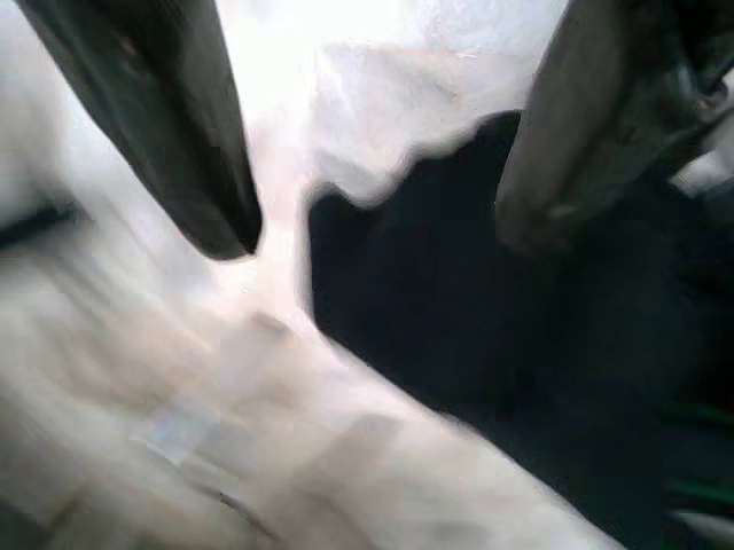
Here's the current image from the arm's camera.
The camera sees the spot at [65, 159] at a depth of 92 cm.
The distance between the camera and the spot at [494, 33] comes out to 71 cm.
As far as I can tell, the spot at [25, 83] is 87 cm from the camera.
In this image, the depth of the spot at [274, 116] is roughly 83 cm.
